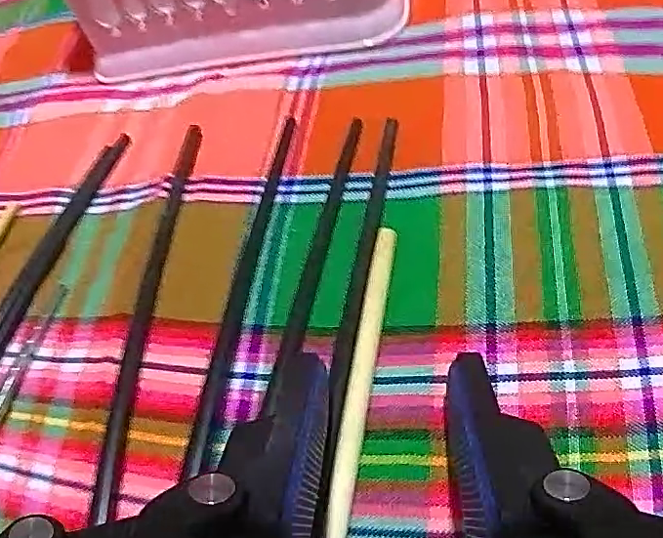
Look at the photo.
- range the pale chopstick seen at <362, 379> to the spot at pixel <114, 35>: 190mm.
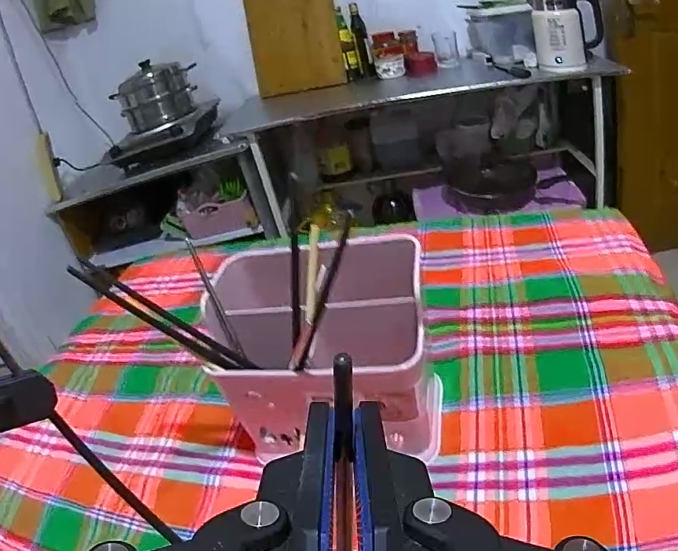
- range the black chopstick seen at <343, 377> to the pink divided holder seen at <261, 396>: 214mm.
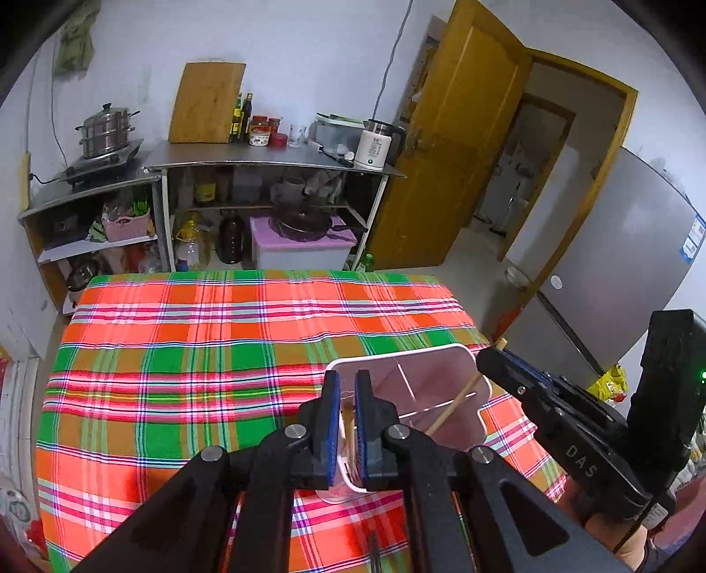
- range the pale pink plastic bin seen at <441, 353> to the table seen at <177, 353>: 314mm.
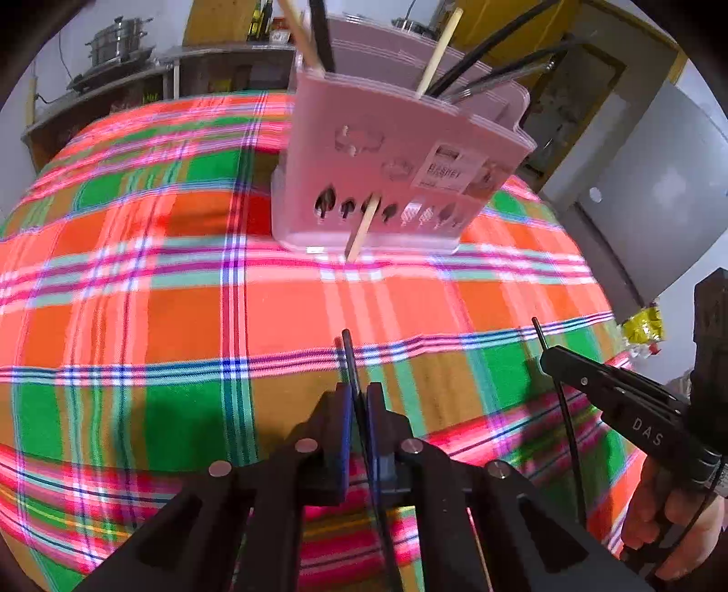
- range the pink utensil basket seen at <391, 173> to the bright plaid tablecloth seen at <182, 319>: 135mm.
